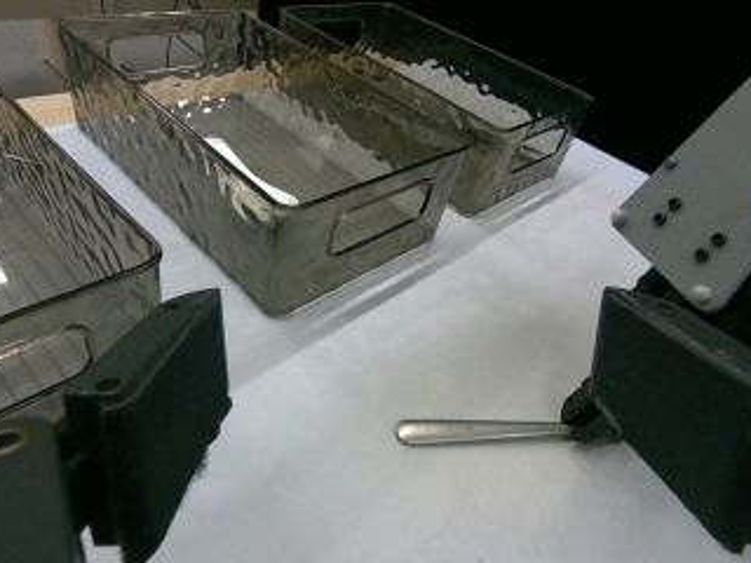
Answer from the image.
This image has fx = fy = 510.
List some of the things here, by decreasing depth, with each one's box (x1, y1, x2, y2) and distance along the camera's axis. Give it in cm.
1. gray transparent plastic bin: [279, 2, 591, 216]; 49.9 cm
2. gray transparent plastic bin: [59, 9, 467, 317]; 39.4 cm

